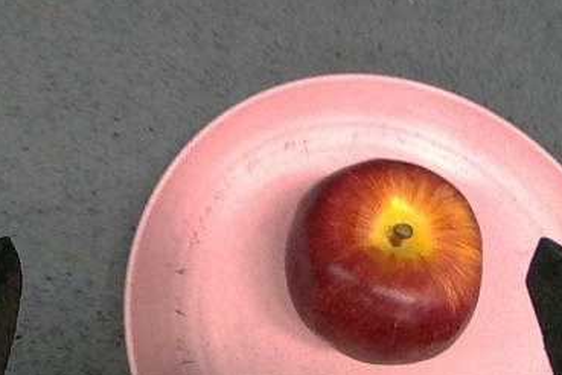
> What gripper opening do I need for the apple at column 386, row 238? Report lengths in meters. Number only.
0.072
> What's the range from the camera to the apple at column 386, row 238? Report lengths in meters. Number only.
0.221
